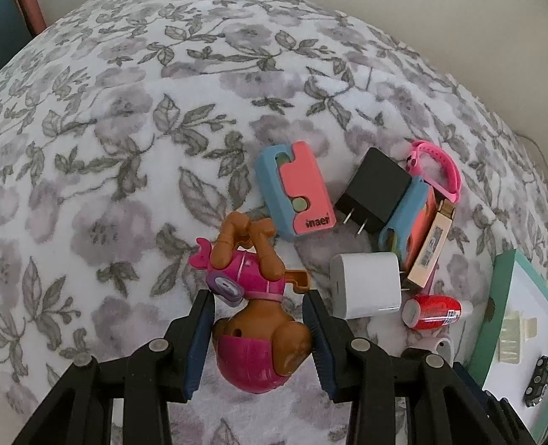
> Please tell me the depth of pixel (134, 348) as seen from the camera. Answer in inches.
About 5.6 in from the camera.
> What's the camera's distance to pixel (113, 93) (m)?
0.200 m.
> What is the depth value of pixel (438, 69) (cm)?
I'd say 31.1 cm.
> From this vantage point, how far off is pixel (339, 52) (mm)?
The depth is 275 mm.
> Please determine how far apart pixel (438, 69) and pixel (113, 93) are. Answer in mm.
Just about 470 mm.
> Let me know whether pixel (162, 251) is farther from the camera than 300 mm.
nope
